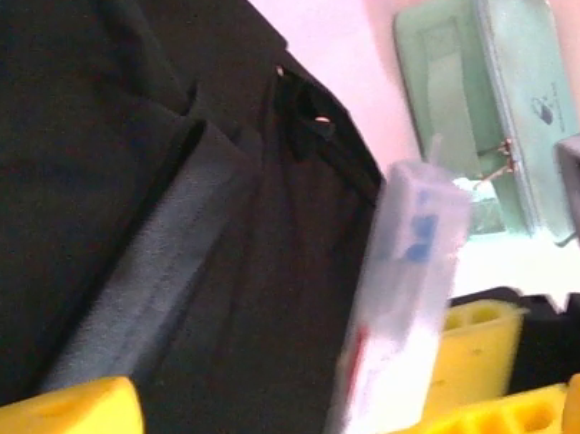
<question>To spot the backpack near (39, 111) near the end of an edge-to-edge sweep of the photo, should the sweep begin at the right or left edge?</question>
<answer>right</answer>
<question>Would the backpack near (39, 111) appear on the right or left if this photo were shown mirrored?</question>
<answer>right</answer>
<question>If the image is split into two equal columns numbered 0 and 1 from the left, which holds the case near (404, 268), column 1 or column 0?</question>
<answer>column 1</answer>
